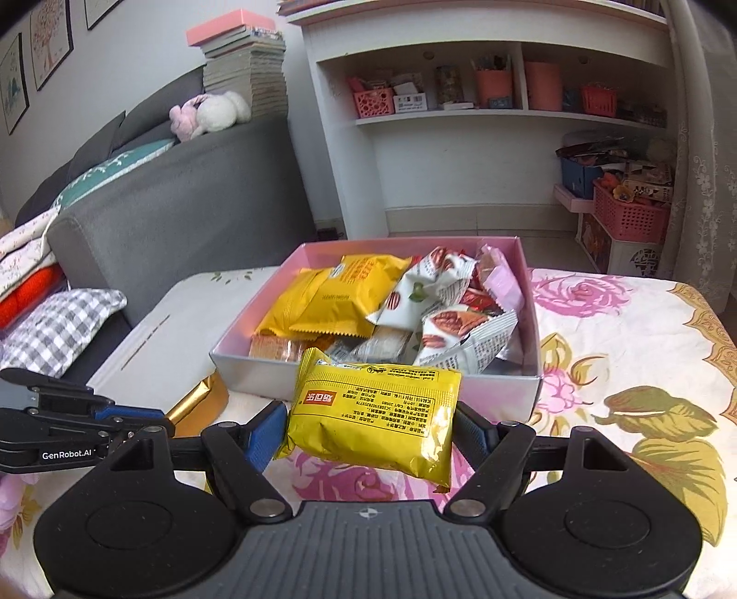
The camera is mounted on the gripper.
Input: How much distance lies between point (203, 408) and the yellow packet at (378, 414), point to point? Tell me briefly.
Output: Looks like 17.9 cm.
Input: Are the camera and the grey sofa at (184, 194) less than 30 cm apart? (yes/no)
Output: no
Input: Which is farther out, point (564, 430) or point (146, 538)? Tell me briefly.
Output: Farther: point (564, 430)
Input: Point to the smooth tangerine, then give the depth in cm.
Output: I don't see any smooth tangerine in this image.
Input: Do you see a snack box anywhere? (yes/no)
Output: yes
Input: Where in the image can you see a plush toy?
Output: (210, 113)
